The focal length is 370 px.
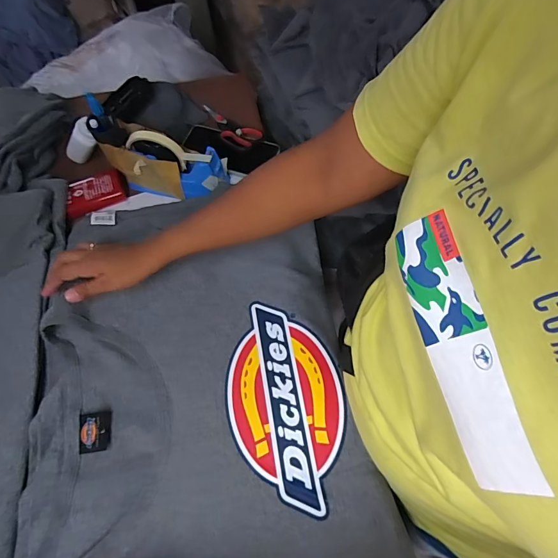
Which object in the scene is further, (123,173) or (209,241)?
(123,173)

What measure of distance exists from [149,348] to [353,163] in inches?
12.77

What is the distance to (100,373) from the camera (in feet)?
1.446

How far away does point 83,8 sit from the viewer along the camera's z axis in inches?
57.50

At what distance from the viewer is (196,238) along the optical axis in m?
0.427

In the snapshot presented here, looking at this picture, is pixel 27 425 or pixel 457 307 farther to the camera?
pixel 27 425

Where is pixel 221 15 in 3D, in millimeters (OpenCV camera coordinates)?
(-223, -1030, 1367)

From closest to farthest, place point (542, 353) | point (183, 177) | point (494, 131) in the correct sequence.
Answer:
point (542, 353), point (494, 131), point (183, 177)

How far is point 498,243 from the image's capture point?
195mm

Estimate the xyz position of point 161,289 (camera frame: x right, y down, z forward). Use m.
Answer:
(-0.155, 0.013, 0.480)

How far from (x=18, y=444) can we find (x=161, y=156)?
0.397 m

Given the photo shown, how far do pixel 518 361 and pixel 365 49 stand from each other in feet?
1.973

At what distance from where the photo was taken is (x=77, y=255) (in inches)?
17.70

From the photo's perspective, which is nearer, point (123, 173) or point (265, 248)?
point (265, 248)

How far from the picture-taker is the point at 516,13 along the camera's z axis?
0.176 metres

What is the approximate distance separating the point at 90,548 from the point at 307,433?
239 millimetres

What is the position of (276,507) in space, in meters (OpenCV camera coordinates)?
(-0.003, 0.237, 0.397)

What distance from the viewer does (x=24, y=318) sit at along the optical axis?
470mm

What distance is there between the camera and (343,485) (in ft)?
1.315

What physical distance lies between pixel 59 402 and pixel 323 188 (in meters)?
0.379

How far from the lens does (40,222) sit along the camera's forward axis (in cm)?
52.6

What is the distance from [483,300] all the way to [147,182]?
51.7 centimetres

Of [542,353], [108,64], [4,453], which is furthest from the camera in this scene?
[108,64]
